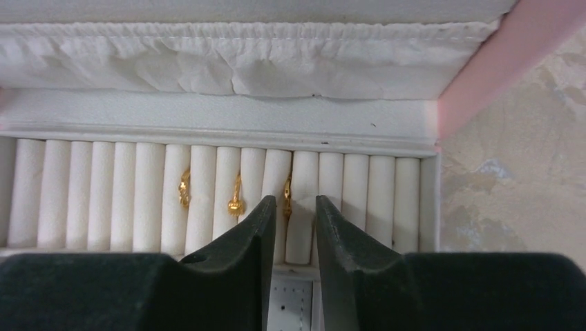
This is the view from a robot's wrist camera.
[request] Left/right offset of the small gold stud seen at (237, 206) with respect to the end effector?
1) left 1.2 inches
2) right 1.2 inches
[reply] 1
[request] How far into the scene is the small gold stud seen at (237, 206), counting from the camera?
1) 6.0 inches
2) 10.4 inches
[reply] 1
